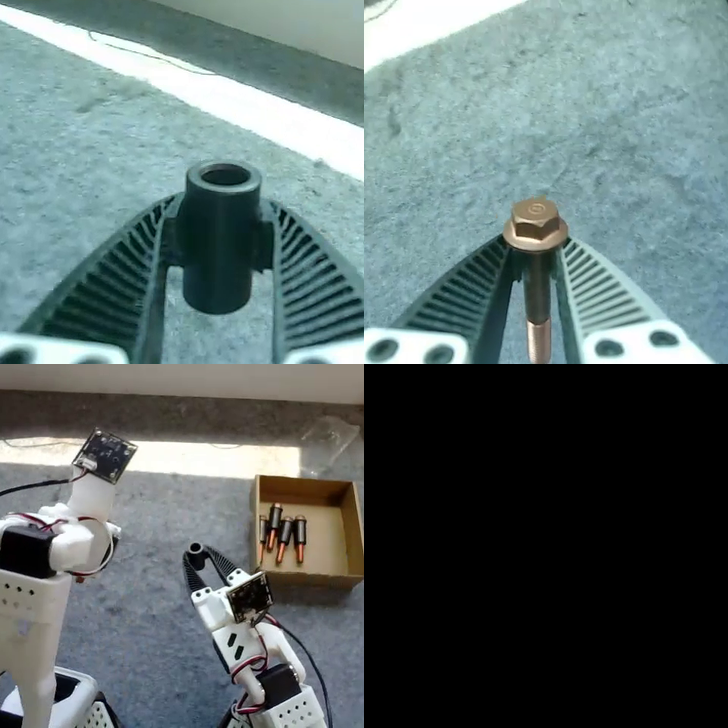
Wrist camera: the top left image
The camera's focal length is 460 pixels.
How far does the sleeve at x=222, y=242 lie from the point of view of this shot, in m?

I'd estimate 0.111m.

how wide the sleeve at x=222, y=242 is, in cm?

Maybe 2.1cm.

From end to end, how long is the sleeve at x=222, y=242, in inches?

I make the sleeve at x=222, y=242 about 1.5in.

